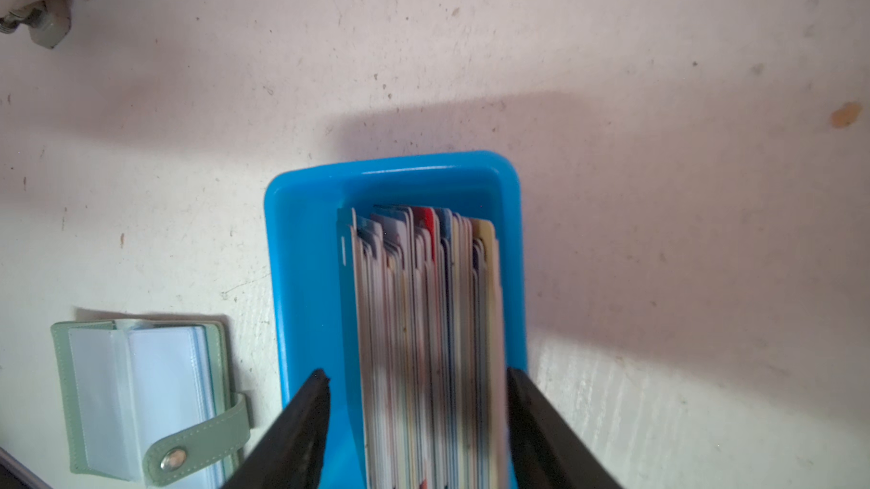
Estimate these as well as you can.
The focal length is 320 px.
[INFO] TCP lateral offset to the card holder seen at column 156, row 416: Left: 15.8 cm.
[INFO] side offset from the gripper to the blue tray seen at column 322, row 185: Left: 3.2 cm.
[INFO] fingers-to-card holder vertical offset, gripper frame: Down: 11.5 cm.
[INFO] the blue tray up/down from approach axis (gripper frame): Up: 3.8 cm.
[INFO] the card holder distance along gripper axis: 6.5 cm.
